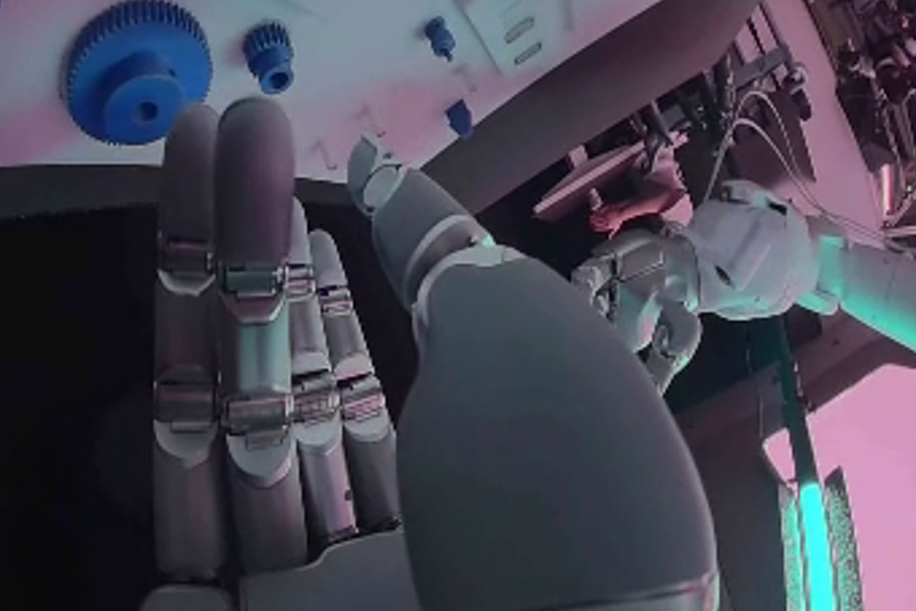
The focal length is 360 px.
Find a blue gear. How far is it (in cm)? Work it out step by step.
Pixel: (270, 55)
Edges: (261, 28), (282, 92)
Size in pixels = sqrt((282 - 261)^2 + (92 - 28)^2) = 67 px
True size ≈ 2.6 cm
Depth = focal length * true size / size in pixels = 360 * 2.6 / 67 = 14.0 cm
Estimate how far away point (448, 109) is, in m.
0.288
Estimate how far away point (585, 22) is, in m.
0.238
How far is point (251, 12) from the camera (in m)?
0.120
